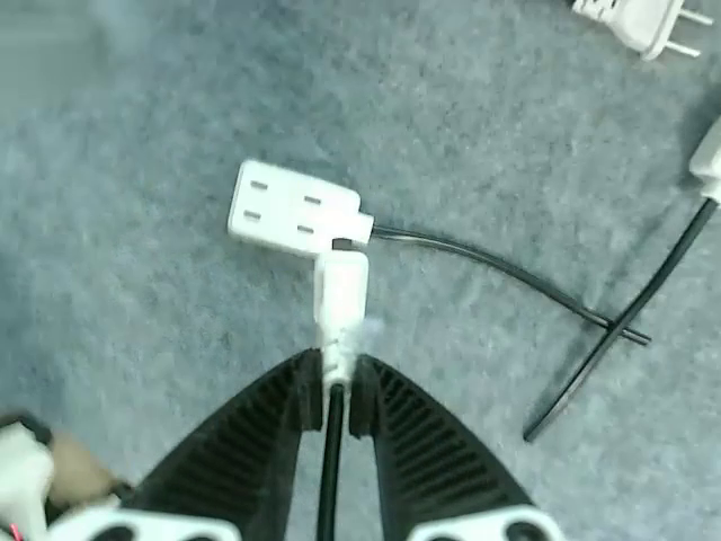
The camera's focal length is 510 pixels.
Operator: How far does the camera sit from the point at column 261, row 67?
Robot: about 21.0 centimeters
Operator: The point at column 399, row 162 is less than 14 centimeters from camera, true? Write 1 for yes and 0 for no.
Robot: 0
Operator: How long would a straight line from the point at column 399, row 162 to the point at column 501, row 30 be?
Robot: about 6.6 centimeters
Operator: How far does the camera sit from the point at column 501, row 30?
Robot: about 20.6 centimeters
Operator: distance from camera to the point at column 623, row 278?
Robot: about 21.9 centimeters
Operator: How far is the point at column 134, row 211 from where the picture was taken?
Robot: about 22.0 centimeters
